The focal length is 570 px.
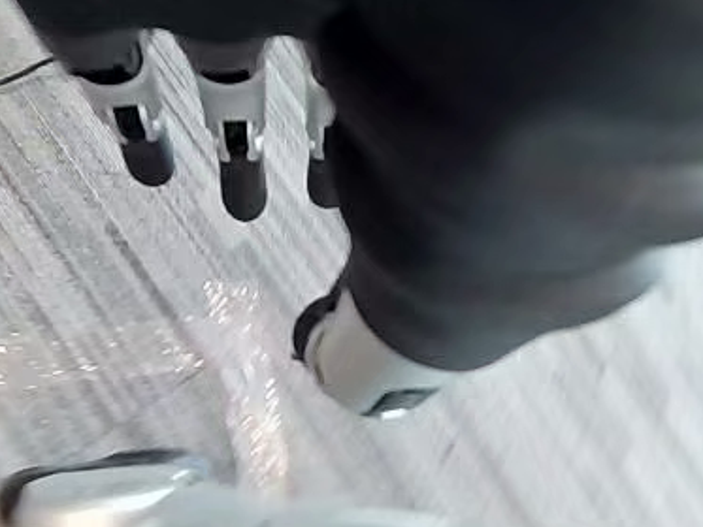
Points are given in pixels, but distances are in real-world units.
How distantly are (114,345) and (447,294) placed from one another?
0.557 m

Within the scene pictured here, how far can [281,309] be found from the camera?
0.648 m

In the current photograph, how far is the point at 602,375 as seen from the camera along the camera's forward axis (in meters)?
0.829

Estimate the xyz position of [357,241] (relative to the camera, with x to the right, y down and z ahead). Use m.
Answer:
(0.001, -0.003, 0.078)

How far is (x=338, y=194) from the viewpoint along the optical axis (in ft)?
0.247

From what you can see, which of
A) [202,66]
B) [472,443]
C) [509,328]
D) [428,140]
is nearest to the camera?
[428,140]

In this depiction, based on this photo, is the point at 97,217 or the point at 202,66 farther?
the point at 97,217

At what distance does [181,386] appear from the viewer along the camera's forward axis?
0.584m

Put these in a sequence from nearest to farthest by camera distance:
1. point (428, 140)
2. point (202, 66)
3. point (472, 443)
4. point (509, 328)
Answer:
point (428, 140), point (509, 328), point (202, 66), point (472, 443)

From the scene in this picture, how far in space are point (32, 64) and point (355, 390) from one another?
2.066ft

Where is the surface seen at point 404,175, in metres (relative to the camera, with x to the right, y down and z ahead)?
(0.006, -0.010, 0.065)

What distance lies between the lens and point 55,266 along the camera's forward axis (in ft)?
1.829

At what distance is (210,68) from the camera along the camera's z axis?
114mm

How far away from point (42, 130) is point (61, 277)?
6.28 inches

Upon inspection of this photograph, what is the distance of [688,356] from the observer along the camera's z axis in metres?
0.911

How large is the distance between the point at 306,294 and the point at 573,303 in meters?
0.591

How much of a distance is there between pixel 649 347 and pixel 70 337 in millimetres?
793

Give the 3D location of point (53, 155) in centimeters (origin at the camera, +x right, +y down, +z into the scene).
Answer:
(-31.5, -11.4, 58.0)

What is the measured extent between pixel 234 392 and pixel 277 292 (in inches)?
4.82

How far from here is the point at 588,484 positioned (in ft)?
2.548

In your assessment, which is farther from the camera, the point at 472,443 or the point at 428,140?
the point at 472,443

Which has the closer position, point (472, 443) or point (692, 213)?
point (692, 213)

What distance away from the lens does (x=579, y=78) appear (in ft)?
0.166
